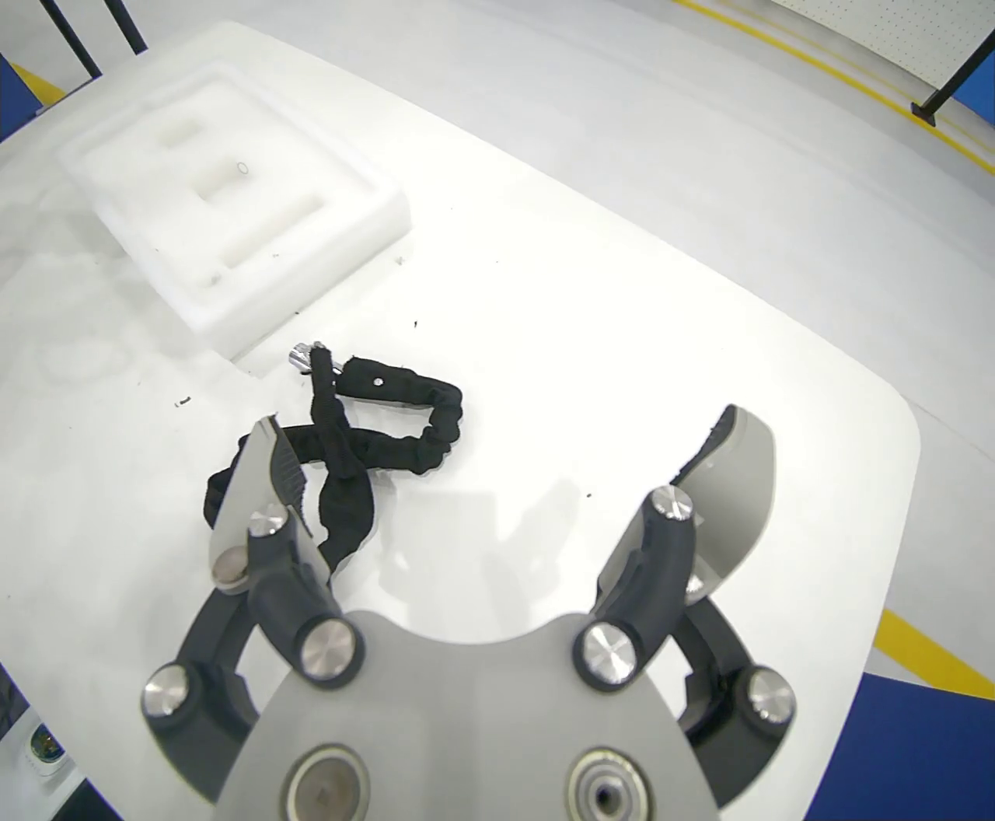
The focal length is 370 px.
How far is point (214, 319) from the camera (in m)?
0.258
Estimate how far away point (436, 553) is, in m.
0.251
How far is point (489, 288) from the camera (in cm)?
33.1
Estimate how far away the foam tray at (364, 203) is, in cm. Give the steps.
Real span ≈ 19.4 cm
Opposite edges: (136, 263), (317, 127)
Span in the image = sqrt((317 - 136)^2 + (263 - 127)^2) = 226 px
Depth = focal length * real span / span in the image = 370 * 19.4 / 226 = 31.8 cm
